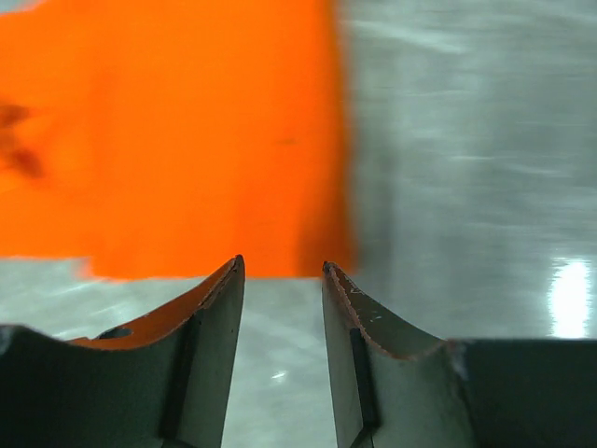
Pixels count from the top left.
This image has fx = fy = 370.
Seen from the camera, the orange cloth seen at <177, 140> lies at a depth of 24 centimetres.
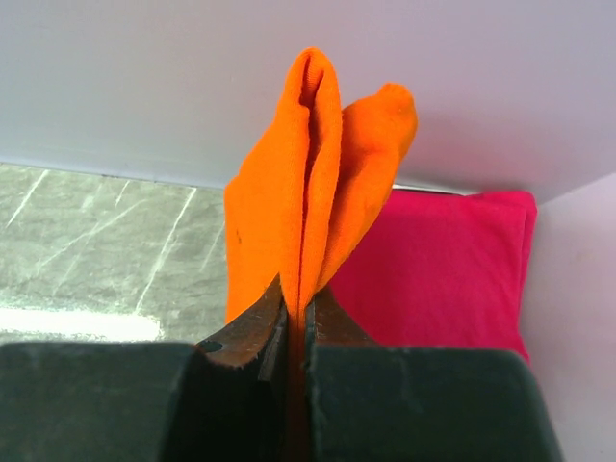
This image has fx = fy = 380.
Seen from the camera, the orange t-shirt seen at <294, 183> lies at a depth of 11 centimetres.
